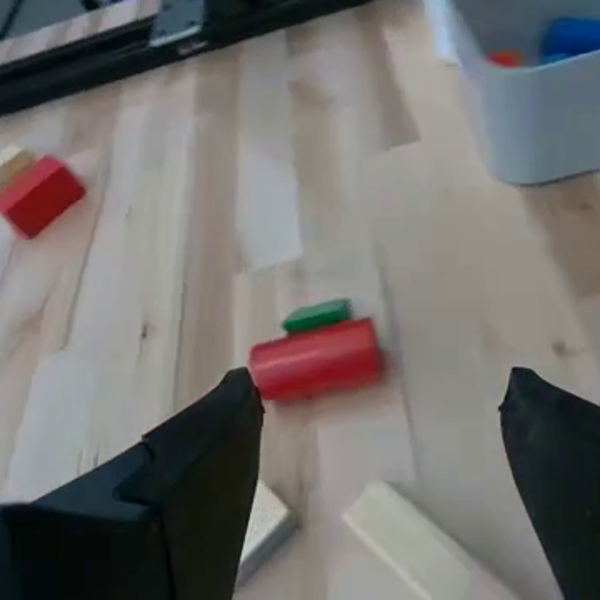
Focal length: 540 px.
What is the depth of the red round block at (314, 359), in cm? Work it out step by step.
True size ≈ 3.2 cm
Edges: (308, 331), (323, 394)
Size in the image = √((323 - 308)² + (394 - 331)²) = 65 px
Depth = focal length · true size / size in the image = 540 · 3.2 / 65 = 26.6 cm
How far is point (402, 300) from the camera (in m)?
0.29
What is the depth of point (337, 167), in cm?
37.4
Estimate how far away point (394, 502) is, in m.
0.22
